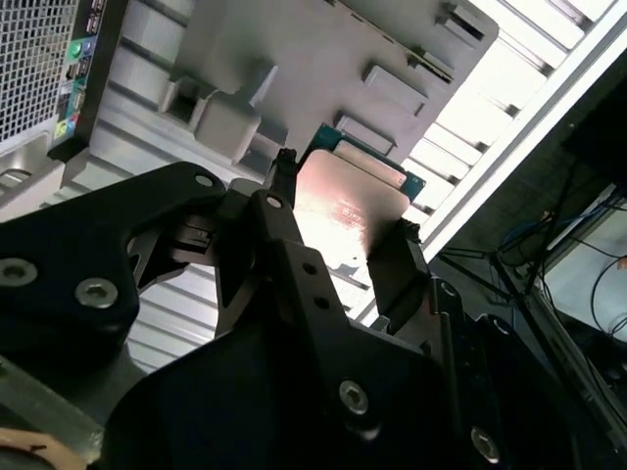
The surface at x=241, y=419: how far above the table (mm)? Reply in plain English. It's 315 millimeters up.
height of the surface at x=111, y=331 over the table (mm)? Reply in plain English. Its height is 307 millimeters.
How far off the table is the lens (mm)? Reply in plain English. The camera is at 348 millimeters.
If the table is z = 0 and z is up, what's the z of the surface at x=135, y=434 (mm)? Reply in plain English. Its height is 320 millimeters.
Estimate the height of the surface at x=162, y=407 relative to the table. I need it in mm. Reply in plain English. Its height is 316 millimeters.
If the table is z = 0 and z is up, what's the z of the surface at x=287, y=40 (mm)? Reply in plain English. It's 0 millimeters up.
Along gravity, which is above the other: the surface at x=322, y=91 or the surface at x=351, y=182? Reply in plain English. It's the surface at x=351, y=182.
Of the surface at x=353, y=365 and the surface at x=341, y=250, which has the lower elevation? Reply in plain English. It's the surface at x=341, y=250.
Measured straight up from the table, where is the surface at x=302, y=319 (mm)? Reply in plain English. Its height is 297 millimeters.
